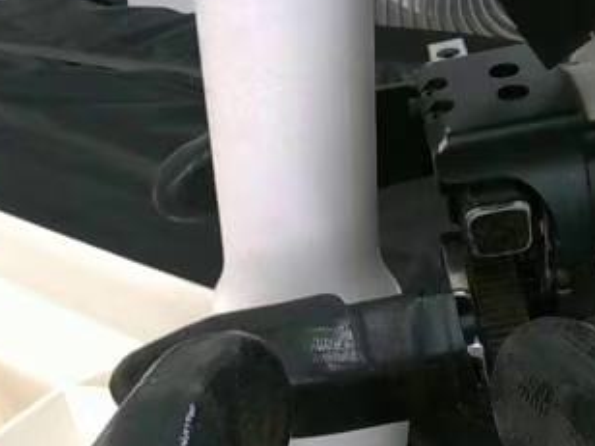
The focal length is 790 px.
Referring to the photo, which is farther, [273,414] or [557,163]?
[557,163]

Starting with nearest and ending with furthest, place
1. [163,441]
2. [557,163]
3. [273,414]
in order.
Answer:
[163,441], [273,414], [557,163]

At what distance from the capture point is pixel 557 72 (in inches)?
6.20

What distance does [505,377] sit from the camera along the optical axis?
9.1 centimetres

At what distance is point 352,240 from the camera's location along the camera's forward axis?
0.174 m

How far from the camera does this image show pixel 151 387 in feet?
0.255

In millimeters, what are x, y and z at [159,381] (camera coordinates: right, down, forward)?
(-14, 16, 79)

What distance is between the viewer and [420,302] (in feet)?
0.457

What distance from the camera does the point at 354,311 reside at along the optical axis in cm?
14.0

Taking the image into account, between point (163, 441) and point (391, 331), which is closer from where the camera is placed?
point (163, 441)

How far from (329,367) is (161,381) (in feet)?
0.186

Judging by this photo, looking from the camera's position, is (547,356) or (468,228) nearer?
(547,356)

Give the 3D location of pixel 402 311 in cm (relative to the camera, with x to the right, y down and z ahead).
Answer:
(1.9, 1.6, 13.8)

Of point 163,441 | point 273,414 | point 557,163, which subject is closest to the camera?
point 163,441

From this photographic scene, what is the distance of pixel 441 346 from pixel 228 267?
0.068 metres

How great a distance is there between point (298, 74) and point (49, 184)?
0.797 ft

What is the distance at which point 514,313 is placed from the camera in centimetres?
14.2

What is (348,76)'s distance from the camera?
164mm

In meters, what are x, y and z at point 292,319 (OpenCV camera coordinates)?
(-0.001, 0.017, 0.139)

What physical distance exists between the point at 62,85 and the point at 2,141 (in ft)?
0.286

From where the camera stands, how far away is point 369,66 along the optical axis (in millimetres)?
168

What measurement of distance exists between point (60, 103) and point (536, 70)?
1.198 ft

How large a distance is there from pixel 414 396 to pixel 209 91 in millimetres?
81
